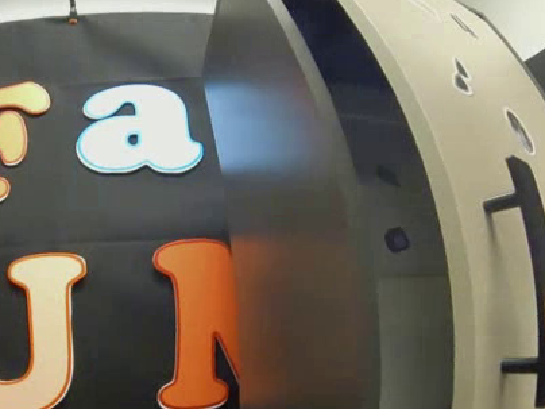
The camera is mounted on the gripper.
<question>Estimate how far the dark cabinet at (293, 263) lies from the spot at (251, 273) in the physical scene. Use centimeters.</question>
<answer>14.1 cm</answer>
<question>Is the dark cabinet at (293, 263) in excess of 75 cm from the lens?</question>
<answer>no</answer>
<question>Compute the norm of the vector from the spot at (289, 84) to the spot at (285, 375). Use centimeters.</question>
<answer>30.6 cm</answer>
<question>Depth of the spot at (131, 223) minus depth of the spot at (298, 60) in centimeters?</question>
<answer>32.8 cm</answer>
